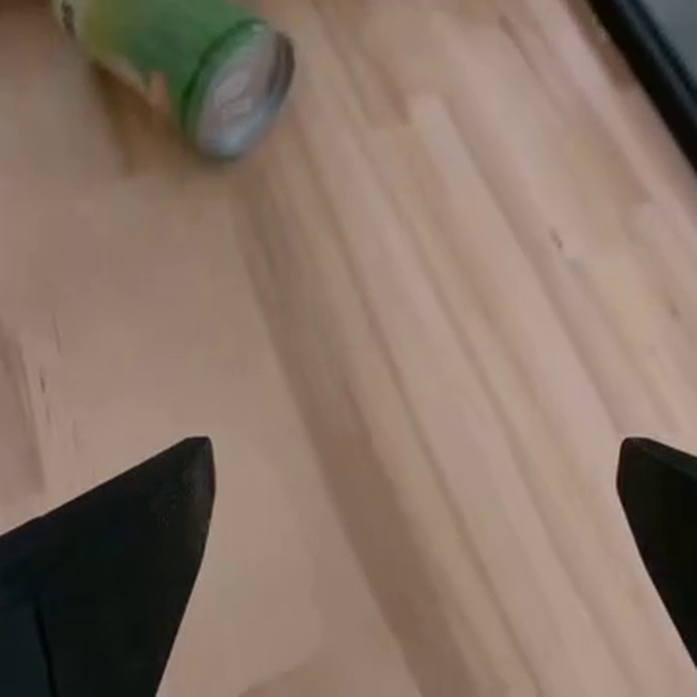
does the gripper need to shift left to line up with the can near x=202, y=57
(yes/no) Yes.
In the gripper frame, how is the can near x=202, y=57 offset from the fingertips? 8.2 cm to the left, 8.1 cm up, 20.4 cm forward.
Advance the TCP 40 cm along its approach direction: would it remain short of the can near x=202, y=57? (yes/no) No.
